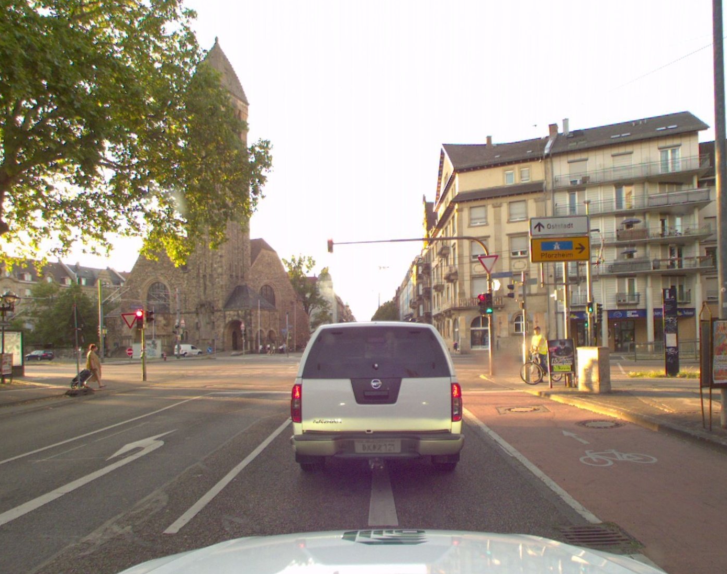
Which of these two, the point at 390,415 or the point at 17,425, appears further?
the point at 17,425

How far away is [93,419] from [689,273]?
49518mm

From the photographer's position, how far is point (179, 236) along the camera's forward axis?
27.1 m

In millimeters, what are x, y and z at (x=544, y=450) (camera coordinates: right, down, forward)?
(2413, 2154, 6525)

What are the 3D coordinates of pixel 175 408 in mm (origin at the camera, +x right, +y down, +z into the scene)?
(-4454, 2880, 11988)

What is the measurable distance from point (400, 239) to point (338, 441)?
55.0 ft

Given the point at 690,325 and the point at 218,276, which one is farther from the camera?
the point at 218,276

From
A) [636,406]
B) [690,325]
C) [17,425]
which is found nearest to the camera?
[636,406]

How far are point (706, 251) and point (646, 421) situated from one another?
4716 centimetres

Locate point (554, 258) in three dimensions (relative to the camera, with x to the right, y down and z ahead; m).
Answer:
(4.95, -0.68, 13.14)

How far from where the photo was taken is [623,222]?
4553 cm

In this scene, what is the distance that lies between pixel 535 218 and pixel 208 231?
50.9 ft

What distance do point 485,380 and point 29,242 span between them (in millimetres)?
21353

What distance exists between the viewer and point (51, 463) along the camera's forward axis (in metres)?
6.60

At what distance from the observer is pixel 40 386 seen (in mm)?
20564

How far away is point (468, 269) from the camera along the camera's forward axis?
51.2 meters

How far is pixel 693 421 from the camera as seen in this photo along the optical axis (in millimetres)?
7196

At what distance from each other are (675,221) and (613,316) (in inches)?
394

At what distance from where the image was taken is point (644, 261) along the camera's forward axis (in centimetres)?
4421

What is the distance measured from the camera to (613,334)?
159 ft

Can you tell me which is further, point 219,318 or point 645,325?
point 219,318

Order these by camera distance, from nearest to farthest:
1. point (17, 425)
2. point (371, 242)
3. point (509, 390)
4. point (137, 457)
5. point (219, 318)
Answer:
point (137, 457) < point (17, 425) < point (509, 390) < point (371, 242) < point (219, 318)

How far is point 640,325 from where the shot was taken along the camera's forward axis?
156 ft
